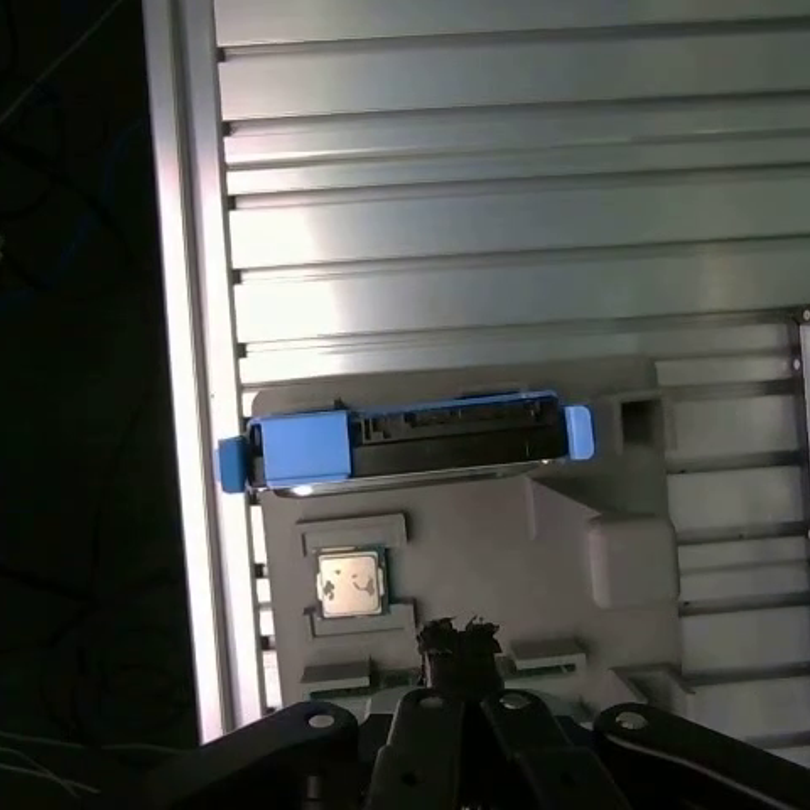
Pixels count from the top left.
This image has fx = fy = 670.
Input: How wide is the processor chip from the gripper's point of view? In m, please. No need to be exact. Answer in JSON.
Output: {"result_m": 0.04}
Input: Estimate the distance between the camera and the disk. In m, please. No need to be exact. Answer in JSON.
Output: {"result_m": 0.20}
